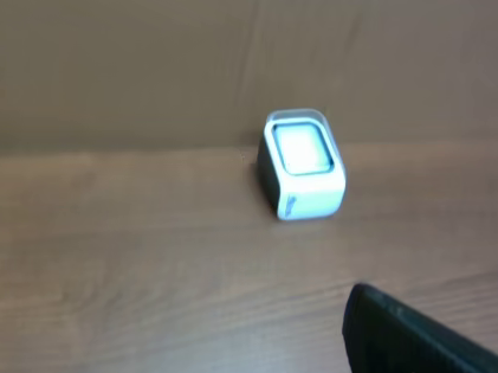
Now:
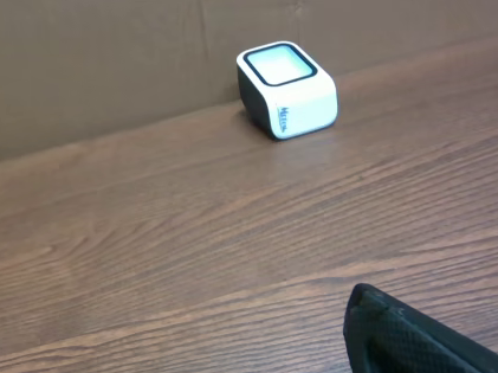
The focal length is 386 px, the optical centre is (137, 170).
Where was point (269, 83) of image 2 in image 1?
[287, 170]
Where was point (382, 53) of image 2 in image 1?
[396, 132]
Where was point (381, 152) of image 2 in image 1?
[364, 265]
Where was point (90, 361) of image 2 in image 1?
out of view
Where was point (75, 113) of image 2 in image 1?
[93, 125]
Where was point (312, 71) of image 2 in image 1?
[330, 166]
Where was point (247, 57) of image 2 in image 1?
[275, 129]
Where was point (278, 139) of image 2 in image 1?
[280, 220]
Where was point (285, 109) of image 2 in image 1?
[294, 198]
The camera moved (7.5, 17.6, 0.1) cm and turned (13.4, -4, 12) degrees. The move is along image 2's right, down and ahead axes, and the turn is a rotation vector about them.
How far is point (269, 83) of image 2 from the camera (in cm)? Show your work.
Match in image 1: (287, 170)
Lens distortion: small
Corrected for the turn = (287, 170) rotated by (-13.4, 4, -12) degrees = (328, 226)
Shift in y = 226 - 83 = 143 px
Pixels from centre = 226 - 170 = 56 px
Depth = (focal length * move down - pixels from centre * move ahead) / shift = (386 * 17.6 - 56 * 0.1) / 143 = (6793.6 - 5.6) / 143 = 6788 / 143 = 47.5 cm
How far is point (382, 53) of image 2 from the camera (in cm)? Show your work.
Match in image 1: (396, 132)
Lens distortion: small
Corrected for the turn = (396, 132) rotated by (-13.4, 4, -12) degrees = (429, 164)
Shift in y = 164 - 53 = 111 px
Pixels from centre = 164 - 170 = -6 px
Depth = (focal length * move down - pixels from centre * move ahead) / shift = (386 * 17.6 - (-6) * 0.1) / 111 = (6793.6 - (-0.6)) / 111 = 6794.2 / 111 = 61.2 cm
